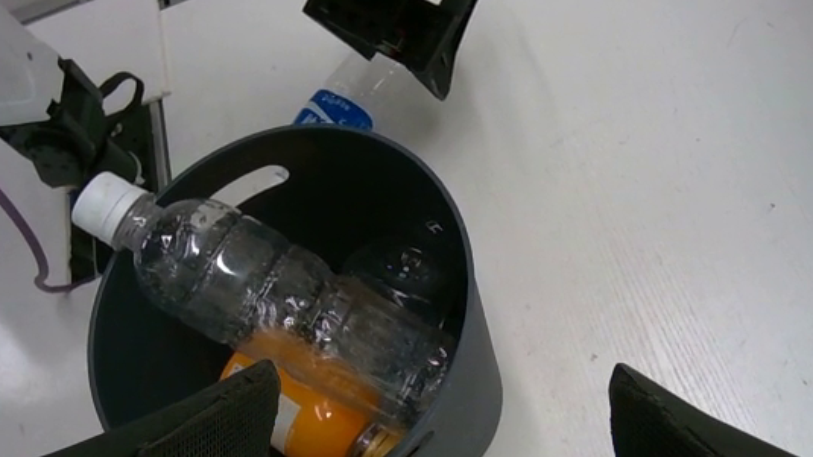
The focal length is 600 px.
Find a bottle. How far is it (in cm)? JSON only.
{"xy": [218, 271], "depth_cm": 27.8}
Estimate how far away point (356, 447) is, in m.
0.34
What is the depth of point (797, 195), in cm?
50.2
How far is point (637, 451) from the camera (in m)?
0.12
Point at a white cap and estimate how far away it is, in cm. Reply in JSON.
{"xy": [107, 199], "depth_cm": 27.7}
